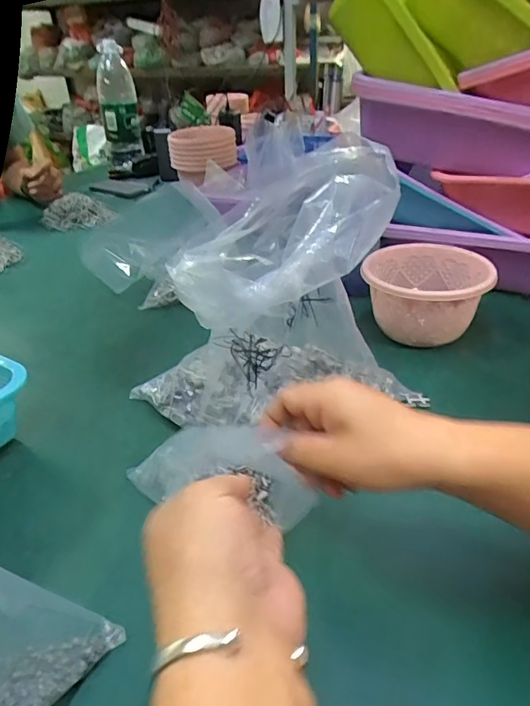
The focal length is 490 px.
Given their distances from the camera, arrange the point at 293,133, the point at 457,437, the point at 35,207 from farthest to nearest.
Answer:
the point at 35,207 > the point at 293,133 > the point at 457,437

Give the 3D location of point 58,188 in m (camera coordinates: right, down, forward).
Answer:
(-0.465, -0.369, 1.106)

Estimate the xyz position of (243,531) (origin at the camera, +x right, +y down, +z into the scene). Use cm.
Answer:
(-0.9, 7.5, 20.6)

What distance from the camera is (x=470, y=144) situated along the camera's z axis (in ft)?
1.942

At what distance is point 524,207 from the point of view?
24.04 inches

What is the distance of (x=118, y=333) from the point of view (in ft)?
2.252

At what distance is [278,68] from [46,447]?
83.56 inches

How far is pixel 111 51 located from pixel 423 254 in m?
1.181

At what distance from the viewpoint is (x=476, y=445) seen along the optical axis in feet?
0.910

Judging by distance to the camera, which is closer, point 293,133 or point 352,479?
point 352,479

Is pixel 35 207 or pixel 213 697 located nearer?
pixel 213 697

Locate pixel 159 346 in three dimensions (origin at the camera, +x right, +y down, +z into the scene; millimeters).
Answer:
(-138, -9, 642)

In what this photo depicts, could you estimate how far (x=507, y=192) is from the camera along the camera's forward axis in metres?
0.604

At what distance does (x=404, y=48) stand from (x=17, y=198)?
1035 mm

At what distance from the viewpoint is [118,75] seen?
1.385 meters

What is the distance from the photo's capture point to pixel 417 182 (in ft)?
2.191

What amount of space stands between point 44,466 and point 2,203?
41.86 inches

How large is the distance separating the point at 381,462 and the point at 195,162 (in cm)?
99.2

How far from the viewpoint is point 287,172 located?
1081 mm

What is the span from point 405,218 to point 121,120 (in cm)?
103.3

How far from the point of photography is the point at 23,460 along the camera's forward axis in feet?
1.564

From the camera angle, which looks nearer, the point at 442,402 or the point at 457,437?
the point at 457,437

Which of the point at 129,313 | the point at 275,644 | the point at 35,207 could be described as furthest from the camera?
the point at 35,207
